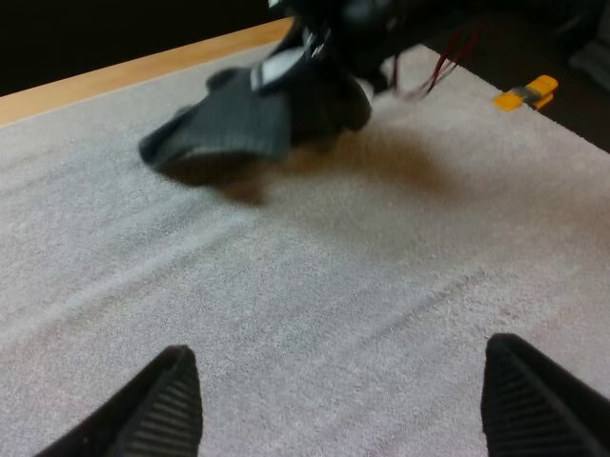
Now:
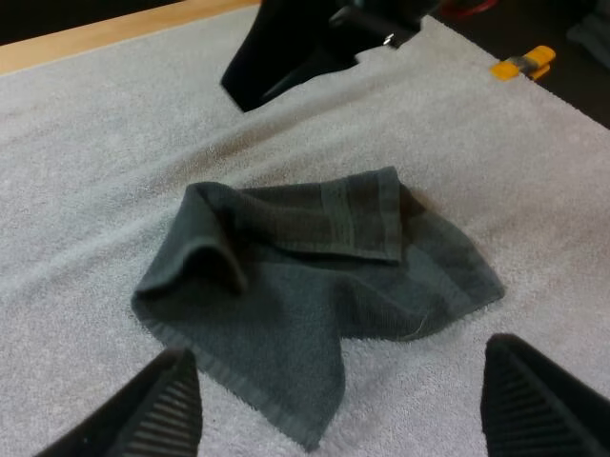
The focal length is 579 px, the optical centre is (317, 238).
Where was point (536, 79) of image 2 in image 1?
[539, 108]
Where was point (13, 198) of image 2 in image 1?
[29, 241]
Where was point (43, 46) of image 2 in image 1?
[57, 91]
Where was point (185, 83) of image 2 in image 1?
hidden
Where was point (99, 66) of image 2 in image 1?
[112, 109]
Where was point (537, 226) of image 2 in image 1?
[545, 255]
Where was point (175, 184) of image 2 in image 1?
[187, 222]
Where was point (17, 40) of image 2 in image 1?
[32, 86]
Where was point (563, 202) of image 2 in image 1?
[571, 230]
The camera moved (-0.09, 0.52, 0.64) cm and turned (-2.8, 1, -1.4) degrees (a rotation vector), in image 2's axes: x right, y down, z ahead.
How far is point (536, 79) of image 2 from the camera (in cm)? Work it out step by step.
Match in image 1: (539, 108)
Lens distortion: small
With the camera's turn undone = (539, 108) rotated by (2.8, -1, 1.4) degrees = (534, 84)
Disparity in y = 84 - 79 = 5 px, too small to triangulate
Depth ≈ 76.4 cm
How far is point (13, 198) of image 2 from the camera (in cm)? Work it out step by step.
Match in image 1: (29, 241)
Lens distortion: small
With the camera's turn undone = (29, 241) rotated by (2.8, -1, 1.4) degrees = (16, 205)
Disparity in y = 205 - 198 = 7 px, too small to triangulate
Depth ≈ 48.8 cm
